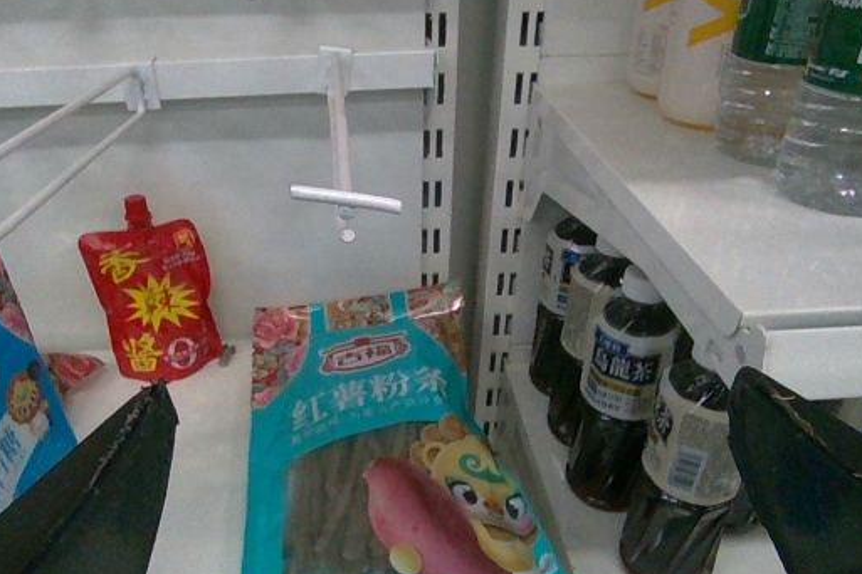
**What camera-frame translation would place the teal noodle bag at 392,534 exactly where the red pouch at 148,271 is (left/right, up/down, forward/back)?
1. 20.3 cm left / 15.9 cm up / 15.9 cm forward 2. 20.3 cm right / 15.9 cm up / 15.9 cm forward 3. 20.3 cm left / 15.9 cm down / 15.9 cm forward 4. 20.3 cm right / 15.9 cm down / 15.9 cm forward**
1

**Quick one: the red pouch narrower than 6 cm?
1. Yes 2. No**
2

